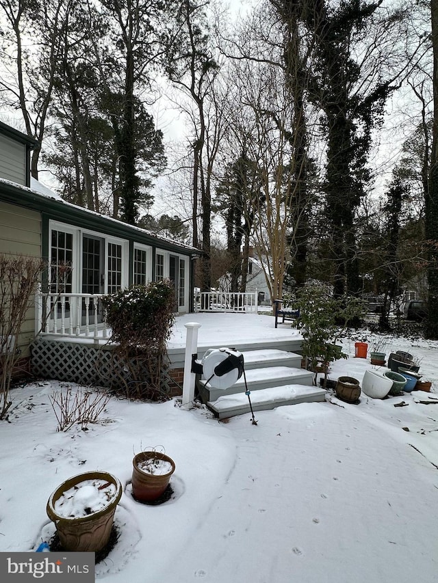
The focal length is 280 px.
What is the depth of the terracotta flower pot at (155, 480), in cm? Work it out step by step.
Opposite edges: (151, 451), (151, 503)
True size ≈ 35.8 cm
Size in the image = 503 − 451 = 52 px
Distance from the camera = focal length × true size ÷ size in the image = 280 × 35.8 ÷ 52 = 192.8 cm
